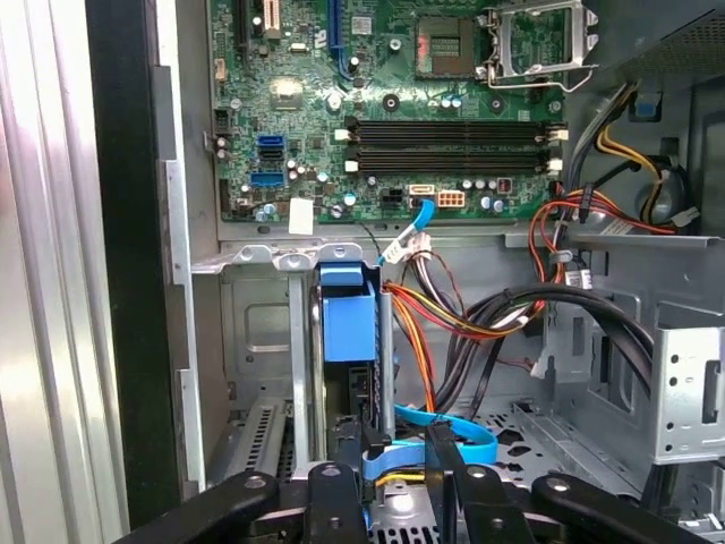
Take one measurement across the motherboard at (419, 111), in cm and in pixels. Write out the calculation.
True size: about 24.7 cm
Endpoints: (214, 111), (561, 111)
Size in the image = 561 - 214 = 347 px
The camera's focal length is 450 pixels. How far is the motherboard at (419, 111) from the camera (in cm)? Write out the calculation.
Depth = focal length * true size / size in the image = 450 * 24.7 / 347 = 32.0 cm
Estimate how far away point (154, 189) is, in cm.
15.6
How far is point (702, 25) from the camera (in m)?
0.228
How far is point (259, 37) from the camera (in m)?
0.304
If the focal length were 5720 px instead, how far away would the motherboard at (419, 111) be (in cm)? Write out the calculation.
Depth = focal length * true size / size in the image = 5720 * 24.7 / 347 = 407.2 cm
